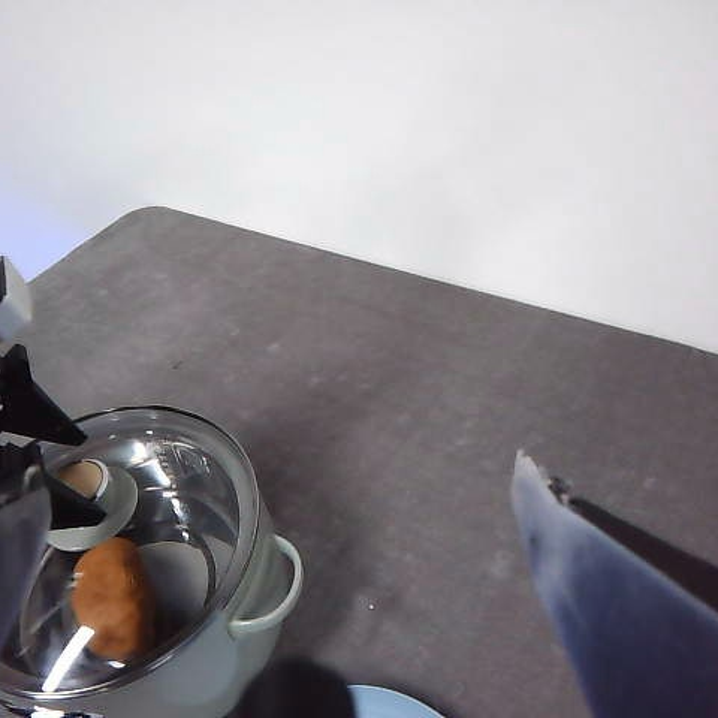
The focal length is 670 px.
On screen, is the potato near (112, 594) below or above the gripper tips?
Below
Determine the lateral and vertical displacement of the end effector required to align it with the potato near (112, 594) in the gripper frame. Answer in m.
Left 0.111m; down 0.226m
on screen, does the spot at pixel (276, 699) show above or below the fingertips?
Below
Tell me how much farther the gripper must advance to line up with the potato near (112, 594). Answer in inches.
About 9.2in
